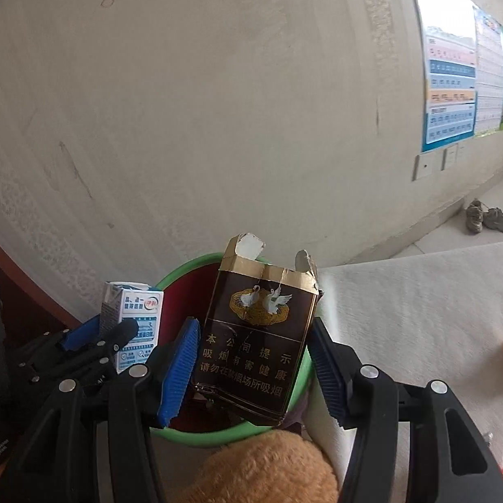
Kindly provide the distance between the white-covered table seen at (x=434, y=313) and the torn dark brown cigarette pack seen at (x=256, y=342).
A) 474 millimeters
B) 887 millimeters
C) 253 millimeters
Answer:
C) 253 millimeters
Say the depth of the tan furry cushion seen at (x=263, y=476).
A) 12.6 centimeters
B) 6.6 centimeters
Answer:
A) 12.6 centimeters
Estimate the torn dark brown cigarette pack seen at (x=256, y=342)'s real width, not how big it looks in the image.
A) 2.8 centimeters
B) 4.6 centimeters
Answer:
B) 4.6 centimeters
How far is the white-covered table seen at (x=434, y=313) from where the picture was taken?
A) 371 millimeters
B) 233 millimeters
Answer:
B) 233 millimeters
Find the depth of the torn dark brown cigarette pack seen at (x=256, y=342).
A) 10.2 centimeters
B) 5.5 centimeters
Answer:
A) 10.2 centimeters
